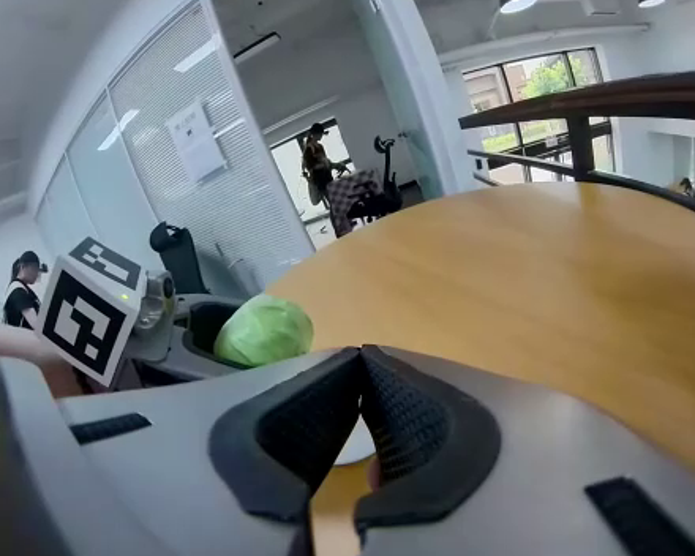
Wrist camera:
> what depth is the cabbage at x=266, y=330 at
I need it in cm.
18.6
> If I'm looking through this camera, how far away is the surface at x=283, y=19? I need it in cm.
206.3
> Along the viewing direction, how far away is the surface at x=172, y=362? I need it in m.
0.145
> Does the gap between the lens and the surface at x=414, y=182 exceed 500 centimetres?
nope
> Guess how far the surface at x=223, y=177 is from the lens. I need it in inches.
53.0
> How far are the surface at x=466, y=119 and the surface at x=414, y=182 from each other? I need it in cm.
291.1
